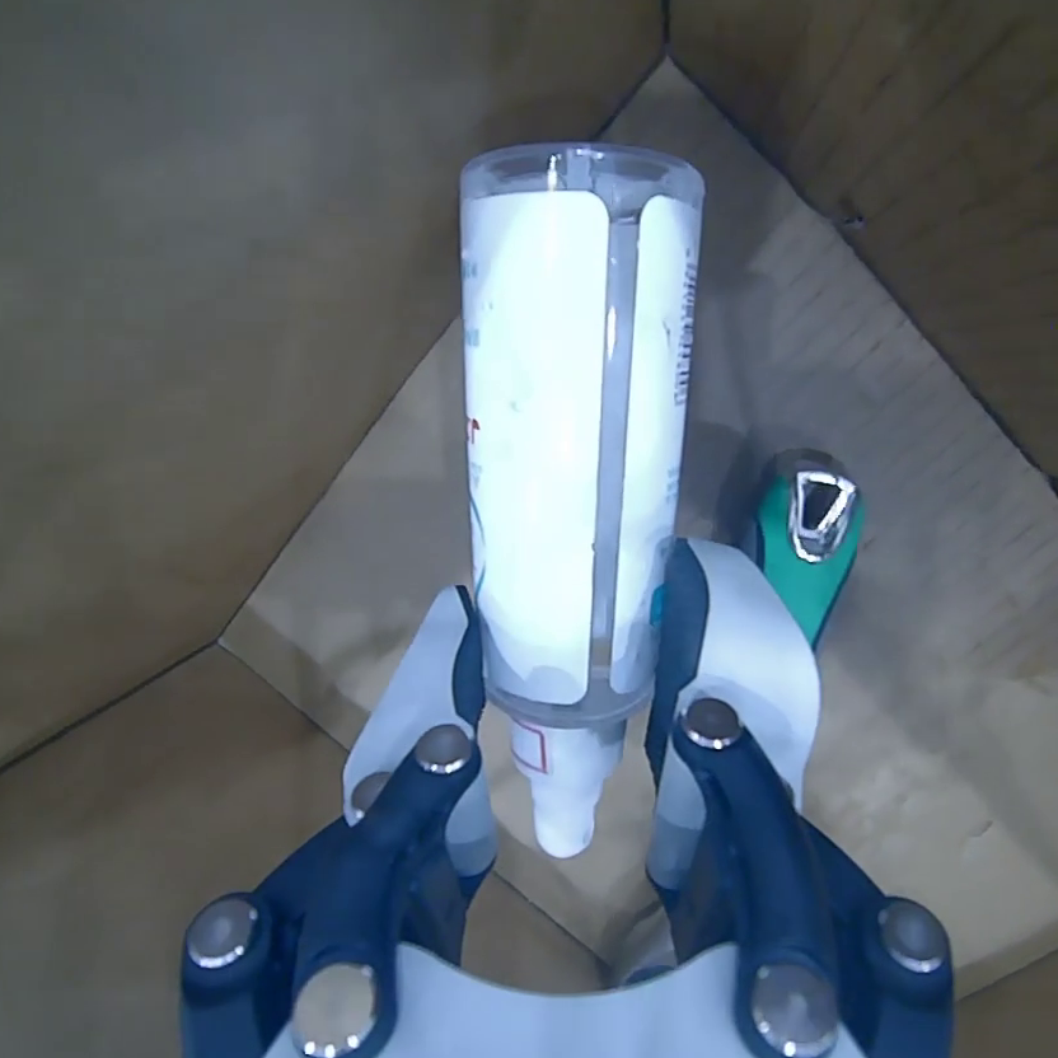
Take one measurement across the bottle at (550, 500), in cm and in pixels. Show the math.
Real span ≈ 3.6 cm
Endpoints: (471, 500), (677, 500)
Span in the image = 677 - 471 = 206 px
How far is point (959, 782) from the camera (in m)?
0.195
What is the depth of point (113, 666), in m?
0.157
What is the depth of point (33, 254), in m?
0.059
